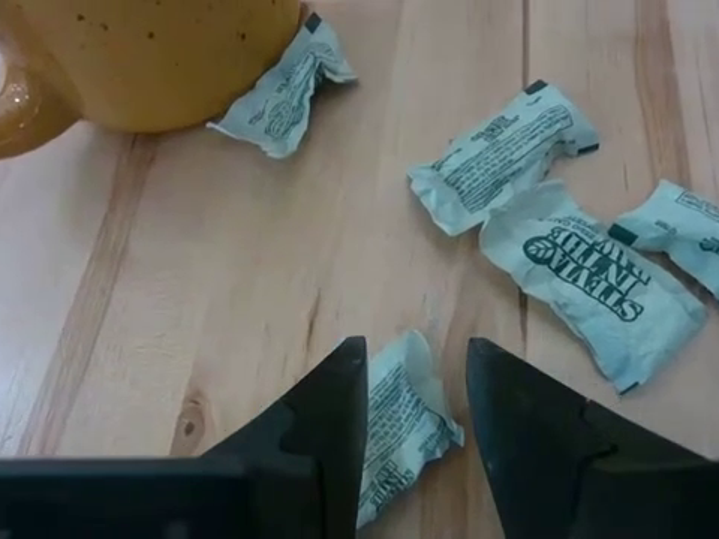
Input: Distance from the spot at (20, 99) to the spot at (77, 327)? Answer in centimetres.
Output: 7.0
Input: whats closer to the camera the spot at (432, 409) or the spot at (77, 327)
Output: spot at (432, 409)
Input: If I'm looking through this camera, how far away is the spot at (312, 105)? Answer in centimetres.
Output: 16.2
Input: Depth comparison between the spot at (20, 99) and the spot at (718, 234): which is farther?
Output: spot at (20, 99)
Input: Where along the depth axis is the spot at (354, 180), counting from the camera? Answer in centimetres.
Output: 14.7
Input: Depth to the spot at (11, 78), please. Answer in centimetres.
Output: 14.7
